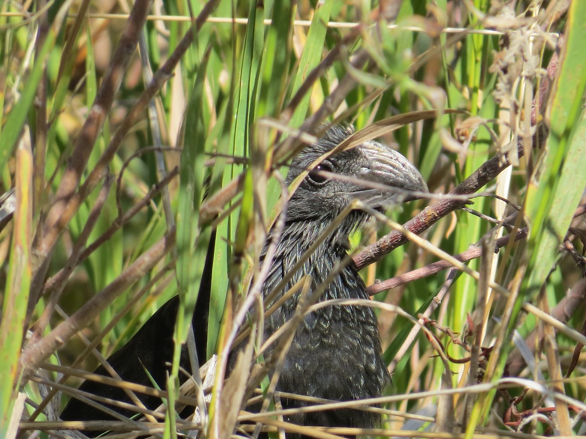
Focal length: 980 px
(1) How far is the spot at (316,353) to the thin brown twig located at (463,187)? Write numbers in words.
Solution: Four inches
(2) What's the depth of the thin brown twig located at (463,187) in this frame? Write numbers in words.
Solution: Fifteen inches
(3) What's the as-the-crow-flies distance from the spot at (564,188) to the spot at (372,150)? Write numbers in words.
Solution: Five inches
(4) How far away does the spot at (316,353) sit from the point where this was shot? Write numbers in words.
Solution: Sixteen inches
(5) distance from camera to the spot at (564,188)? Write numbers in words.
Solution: Twelve inches
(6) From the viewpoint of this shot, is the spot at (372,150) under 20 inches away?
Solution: Yes
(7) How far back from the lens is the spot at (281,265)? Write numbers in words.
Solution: Seventeen inches
